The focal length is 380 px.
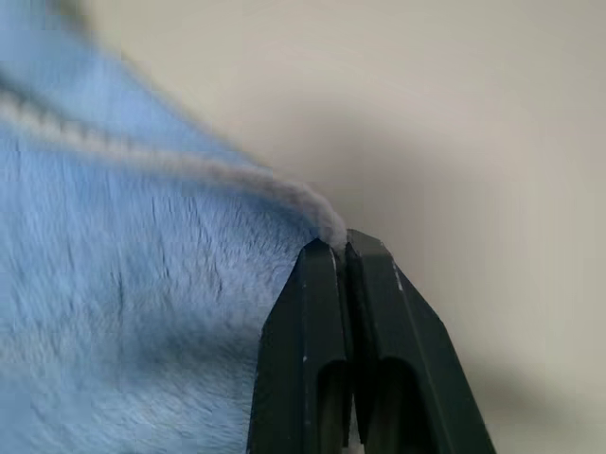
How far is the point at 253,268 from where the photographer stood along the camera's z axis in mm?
95

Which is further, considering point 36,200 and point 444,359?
point 36,200

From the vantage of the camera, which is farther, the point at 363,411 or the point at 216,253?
the point at 216,253

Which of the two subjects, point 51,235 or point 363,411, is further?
point 51,235

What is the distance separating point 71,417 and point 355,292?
3.07 inches

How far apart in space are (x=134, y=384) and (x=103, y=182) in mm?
55

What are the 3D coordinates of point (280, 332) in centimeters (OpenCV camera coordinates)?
(-0.3, 1.8, 6.3)

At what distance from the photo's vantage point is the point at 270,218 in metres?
0.09

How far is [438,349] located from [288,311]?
0.03 metres

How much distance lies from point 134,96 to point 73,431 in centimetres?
9.5

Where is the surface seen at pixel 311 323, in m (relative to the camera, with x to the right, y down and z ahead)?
(0.002, 0.016, 0.062)

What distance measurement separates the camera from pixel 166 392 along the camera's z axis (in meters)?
0.09

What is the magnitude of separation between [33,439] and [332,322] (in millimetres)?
83

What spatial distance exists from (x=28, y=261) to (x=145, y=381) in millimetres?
46

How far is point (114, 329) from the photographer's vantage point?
9.5 centimetres

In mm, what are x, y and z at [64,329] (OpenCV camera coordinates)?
(-60, 26, 95)

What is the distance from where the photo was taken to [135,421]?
91mm

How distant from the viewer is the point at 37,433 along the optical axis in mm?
90

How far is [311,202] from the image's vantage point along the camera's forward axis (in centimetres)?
8.6

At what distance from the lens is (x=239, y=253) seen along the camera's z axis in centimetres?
9.7

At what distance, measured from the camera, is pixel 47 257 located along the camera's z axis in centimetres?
10.0
